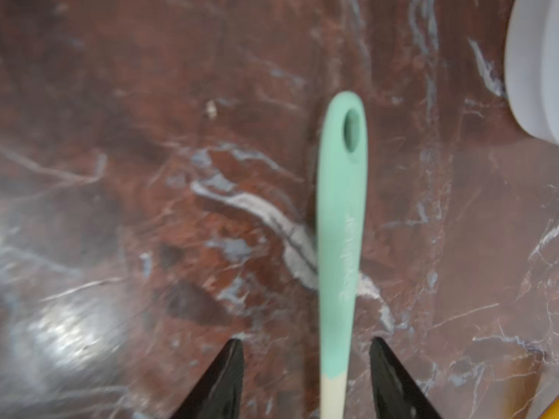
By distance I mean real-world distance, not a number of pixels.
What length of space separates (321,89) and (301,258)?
62 millimetres

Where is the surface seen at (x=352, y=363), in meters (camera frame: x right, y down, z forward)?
(0.040, 0.078, 0.134)

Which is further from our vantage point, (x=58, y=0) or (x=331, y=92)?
(x=331, y=92)

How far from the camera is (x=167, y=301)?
0.323 ft

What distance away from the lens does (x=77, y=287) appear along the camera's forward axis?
9.0cm

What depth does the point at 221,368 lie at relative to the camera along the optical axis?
0.079 m

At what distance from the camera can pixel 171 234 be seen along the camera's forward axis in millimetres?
92

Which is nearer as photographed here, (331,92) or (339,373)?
(331,92)

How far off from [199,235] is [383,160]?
0.078 meters

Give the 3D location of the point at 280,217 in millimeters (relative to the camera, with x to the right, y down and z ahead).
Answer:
(1, 3, 99)

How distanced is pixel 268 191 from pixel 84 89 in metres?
0.058

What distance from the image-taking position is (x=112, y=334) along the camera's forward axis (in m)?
0.097

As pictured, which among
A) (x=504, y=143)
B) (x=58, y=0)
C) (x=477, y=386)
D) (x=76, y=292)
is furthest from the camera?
(x=477, y=386)

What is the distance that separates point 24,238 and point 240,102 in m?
0.073

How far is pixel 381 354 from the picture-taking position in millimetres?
77

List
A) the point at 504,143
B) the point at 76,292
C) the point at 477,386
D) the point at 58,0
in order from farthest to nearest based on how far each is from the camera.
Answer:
1. the point at 477,386
2. the point at 504,143
3. the point at 76,292
4. the point at 58,0

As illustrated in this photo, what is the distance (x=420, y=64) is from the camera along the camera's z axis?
0.311 ft

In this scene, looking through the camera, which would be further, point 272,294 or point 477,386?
point 477,386

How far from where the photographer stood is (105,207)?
85mm

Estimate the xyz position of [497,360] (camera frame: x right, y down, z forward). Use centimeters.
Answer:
(16.6, 10.8, 17.5)

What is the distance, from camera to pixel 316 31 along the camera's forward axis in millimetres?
83

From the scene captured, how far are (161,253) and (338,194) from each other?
65 millimetres

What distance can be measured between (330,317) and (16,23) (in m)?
0.128
